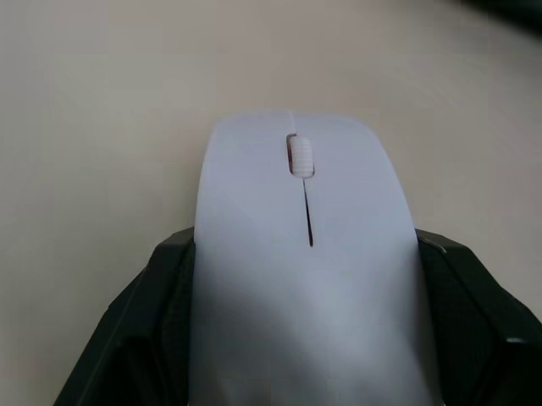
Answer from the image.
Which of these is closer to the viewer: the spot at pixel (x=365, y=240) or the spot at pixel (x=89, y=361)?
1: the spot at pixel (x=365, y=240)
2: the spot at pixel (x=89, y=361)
2
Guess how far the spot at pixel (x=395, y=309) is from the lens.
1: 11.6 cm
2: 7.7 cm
2
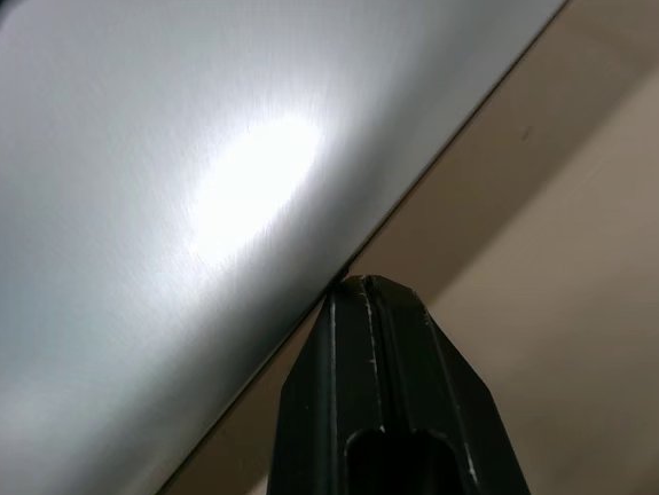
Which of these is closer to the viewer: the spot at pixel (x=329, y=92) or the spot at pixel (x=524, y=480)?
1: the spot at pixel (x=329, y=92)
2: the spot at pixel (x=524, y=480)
2
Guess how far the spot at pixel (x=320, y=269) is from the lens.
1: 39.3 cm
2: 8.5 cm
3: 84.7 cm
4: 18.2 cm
2
